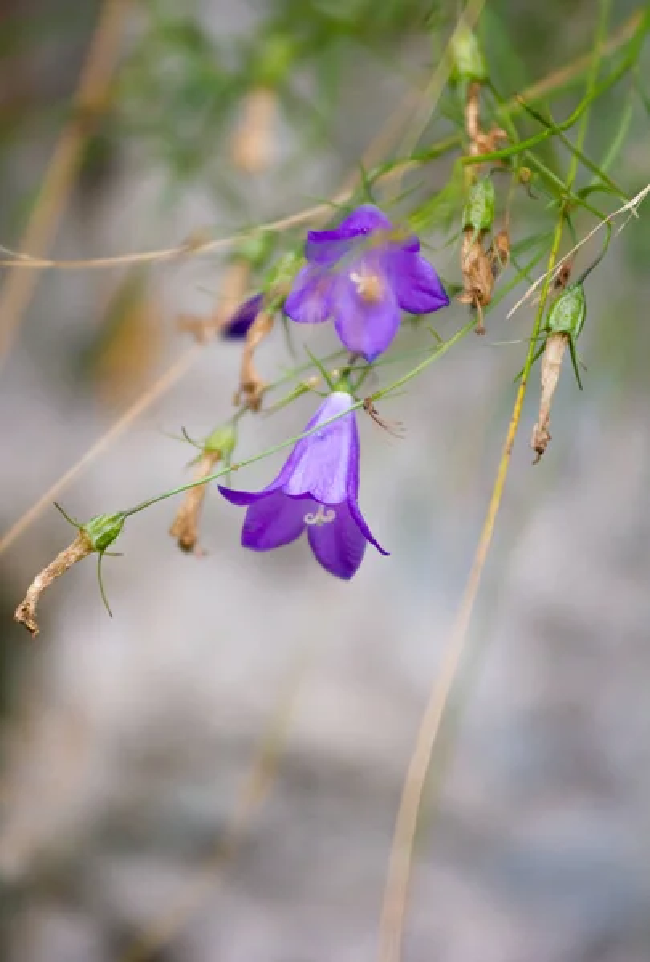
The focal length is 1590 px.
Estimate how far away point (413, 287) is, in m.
0.19
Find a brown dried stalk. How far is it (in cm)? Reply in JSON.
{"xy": [548, 390], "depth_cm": 17.6}
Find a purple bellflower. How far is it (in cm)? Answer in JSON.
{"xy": [315, 496], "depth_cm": 19.1}
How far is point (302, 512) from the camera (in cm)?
20.3
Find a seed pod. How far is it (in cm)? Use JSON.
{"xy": [554, 356], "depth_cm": 18.1}
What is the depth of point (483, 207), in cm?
18.6
